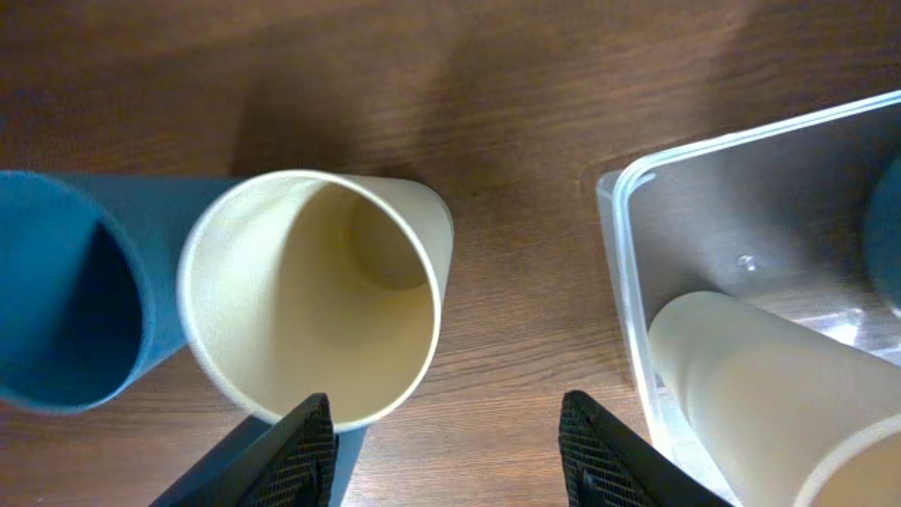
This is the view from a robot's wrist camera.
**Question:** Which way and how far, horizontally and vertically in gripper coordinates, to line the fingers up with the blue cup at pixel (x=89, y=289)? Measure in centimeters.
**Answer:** 17.2 centimeters left / 3.7 centimeters down

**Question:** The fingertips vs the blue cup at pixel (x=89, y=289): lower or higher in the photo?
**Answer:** lower

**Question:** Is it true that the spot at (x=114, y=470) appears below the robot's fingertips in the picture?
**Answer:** yes

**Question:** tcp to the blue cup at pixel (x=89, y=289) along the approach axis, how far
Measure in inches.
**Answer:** ~4.5 inches

